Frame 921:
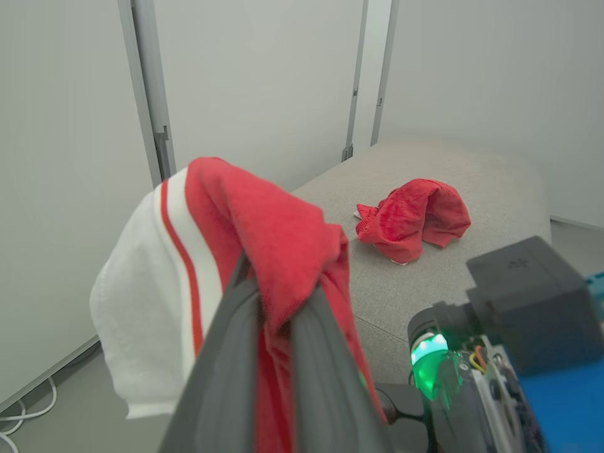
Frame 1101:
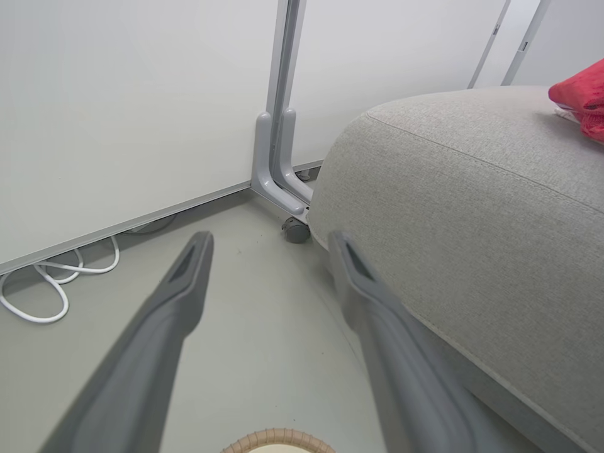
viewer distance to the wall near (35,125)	0.371m.
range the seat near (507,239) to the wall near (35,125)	0.584m.
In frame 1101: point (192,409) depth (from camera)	0.402m.
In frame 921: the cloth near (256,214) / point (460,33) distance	1.436m.
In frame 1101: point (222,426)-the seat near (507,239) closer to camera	The seat near (507,239).
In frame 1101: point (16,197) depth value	0.396m.
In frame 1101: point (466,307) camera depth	0.376m.
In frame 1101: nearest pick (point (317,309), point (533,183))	Point (533,183).
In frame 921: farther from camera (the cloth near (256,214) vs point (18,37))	Point (18,37).
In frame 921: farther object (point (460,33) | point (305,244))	Point (460,33).
